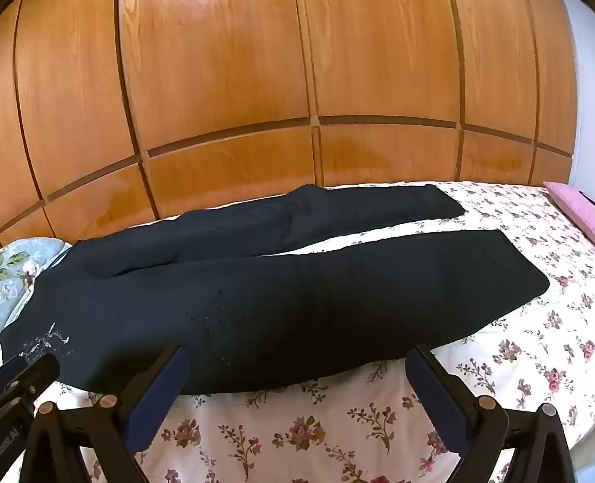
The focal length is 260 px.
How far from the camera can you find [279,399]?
17.2cm

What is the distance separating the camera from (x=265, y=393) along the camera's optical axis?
0.18 meters

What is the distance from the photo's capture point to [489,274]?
0.25 metres

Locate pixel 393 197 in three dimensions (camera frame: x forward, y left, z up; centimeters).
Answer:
(41.9, -16.4, 7.7)

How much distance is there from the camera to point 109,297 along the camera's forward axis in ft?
0.83

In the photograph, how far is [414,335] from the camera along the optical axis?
197 mm

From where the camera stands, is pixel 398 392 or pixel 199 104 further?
pixel 199 104

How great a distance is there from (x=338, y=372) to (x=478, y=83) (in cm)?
72.7

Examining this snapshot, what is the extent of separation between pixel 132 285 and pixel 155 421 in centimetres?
25.9

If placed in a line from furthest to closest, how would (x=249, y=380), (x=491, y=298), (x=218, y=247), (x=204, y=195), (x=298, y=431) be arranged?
1. (x=204, y=195)
2. (x=218, y=247)
3. (x=491, y=298)
4. (x=249, y=380)
5. (x=298, y=431)

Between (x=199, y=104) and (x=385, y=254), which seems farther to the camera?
(x=199, y=104)

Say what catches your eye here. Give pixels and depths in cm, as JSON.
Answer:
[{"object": "floral-print bed", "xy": [299, 439], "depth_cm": 14.2}, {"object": "black embroidered pants", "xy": [257, 304], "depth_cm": 22.9}]

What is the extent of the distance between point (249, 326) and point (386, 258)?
17.3 cm

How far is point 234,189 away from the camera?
1.718 ft

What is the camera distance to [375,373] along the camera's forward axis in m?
0.18

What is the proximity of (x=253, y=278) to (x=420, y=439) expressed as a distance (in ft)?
0.69

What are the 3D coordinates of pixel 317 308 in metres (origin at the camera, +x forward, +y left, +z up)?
(0.228, -0.018, -0.060)

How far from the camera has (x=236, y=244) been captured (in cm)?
34.9
